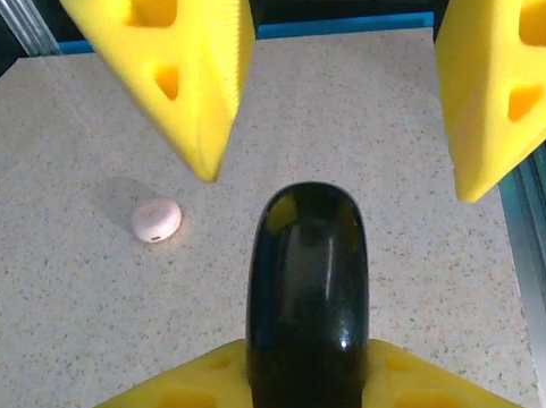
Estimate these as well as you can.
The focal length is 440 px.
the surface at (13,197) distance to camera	20.1 in
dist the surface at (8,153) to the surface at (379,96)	18.2 in
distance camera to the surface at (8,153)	22.6 in
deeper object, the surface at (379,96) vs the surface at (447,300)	the surface at (379,96)
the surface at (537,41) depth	3.0 in
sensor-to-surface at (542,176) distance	15.1 in
